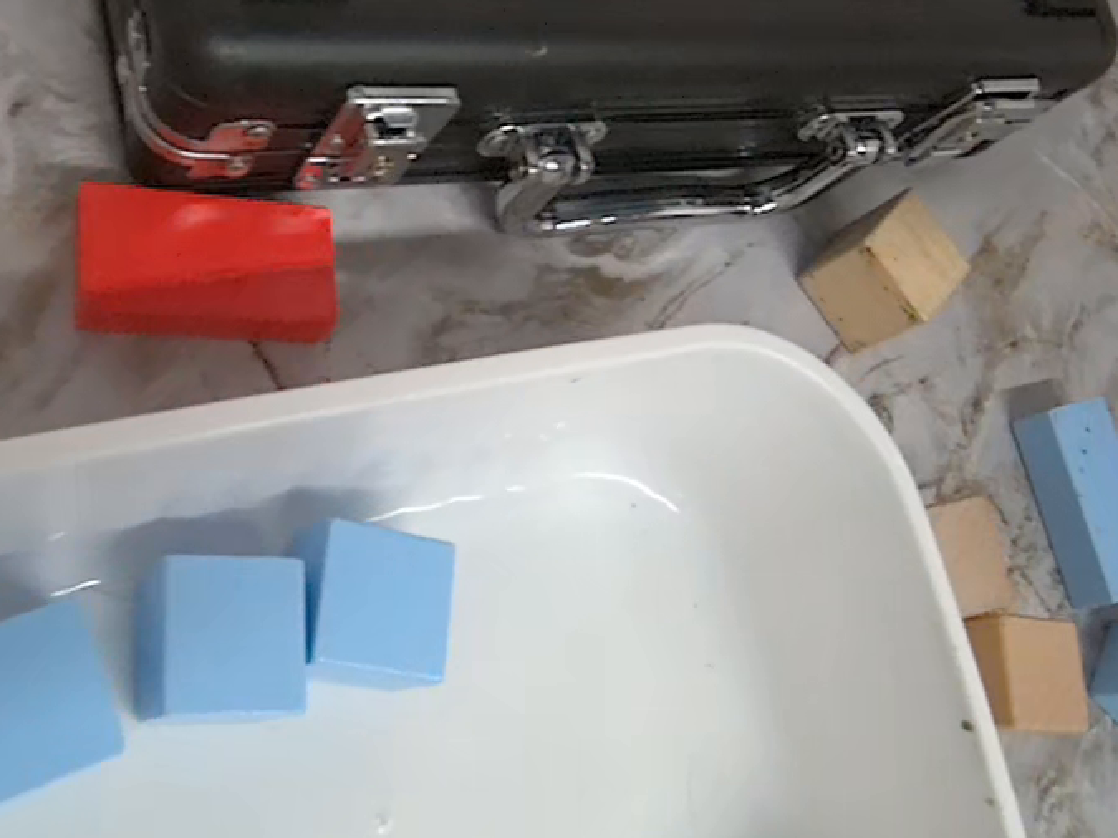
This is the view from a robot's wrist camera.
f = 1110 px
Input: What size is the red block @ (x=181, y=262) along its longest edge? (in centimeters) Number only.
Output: 5.9
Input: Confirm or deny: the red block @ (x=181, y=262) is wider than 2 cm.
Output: yes
